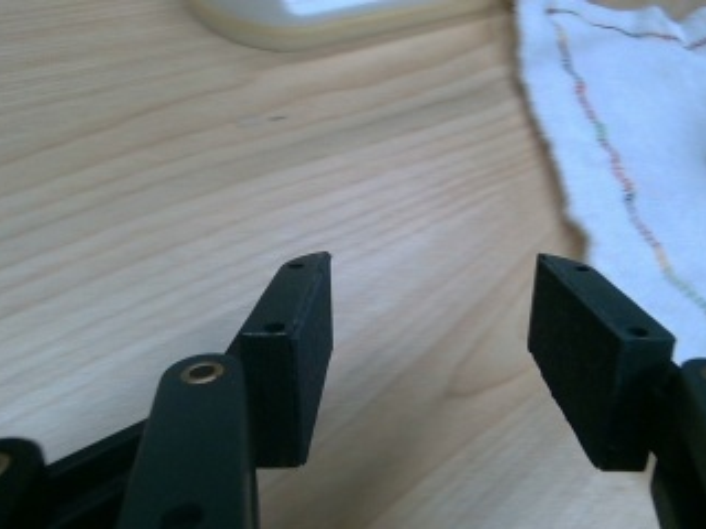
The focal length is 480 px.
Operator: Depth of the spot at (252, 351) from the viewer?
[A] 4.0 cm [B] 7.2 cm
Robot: [B] 7.2 cm
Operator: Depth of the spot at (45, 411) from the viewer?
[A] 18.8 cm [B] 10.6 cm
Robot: [B] 10.6 cm
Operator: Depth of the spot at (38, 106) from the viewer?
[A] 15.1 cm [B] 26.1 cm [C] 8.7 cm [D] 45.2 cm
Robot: [A] 15.1 cm
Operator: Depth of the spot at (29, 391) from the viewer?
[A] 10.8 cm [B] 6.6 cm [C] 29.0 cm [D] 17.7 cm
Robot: [A] 10.8 cm
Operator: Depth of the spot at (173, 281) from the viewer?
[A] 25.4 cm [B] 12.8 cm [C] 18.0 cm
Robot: [B] 12.8 cm
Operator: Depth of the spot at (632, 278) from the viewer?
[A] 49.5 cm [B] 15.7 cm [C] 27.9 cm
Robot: [B] 15.7 cm
